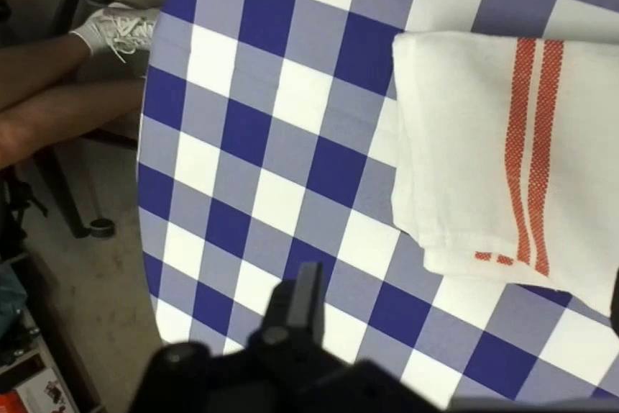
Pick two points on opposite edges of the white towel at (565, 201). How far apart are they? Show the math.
Physical size ≈ 15.5 cm
Endpoints: (561, 288), (575, 42)
Size in the image = sqrt((575 - 561)^2 + (288 - 42)^2) = 246 px
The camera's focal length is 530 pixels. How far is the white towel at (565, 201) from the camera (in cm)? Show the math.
Distance = focal length * physical size / size in the image = 530 * 15.5 / 246 = 33.4 cm
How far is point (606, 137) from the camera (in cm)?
30.9
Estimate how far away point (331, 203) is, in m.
0.408
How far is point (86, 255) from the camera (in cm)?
176.7
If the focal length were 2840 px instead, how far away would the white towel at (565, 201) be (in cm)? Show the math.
Distance = focal length * physical size / size in the image = 2840 * 15.5 / 246 = 178.9 cm
